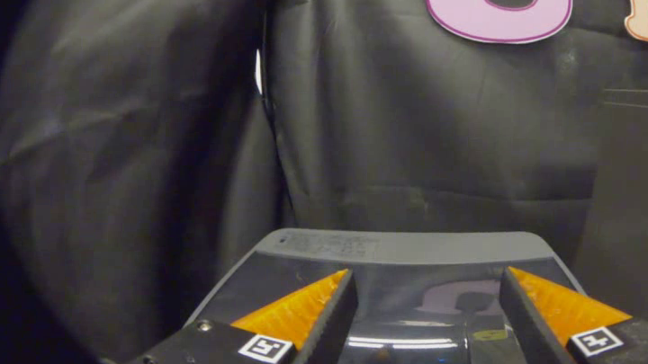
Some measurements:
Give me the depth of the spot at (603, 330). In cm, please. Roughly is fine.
Maybe 5 centimeters.
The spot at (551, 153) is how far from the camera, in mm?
Looks like 378 millimeters.
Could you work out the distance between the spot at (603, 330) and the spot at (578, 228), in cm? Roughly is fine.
52 centimeters
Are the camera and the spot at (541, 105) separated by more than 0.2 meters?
Yes
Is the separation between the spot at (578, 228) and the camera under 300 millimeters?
No
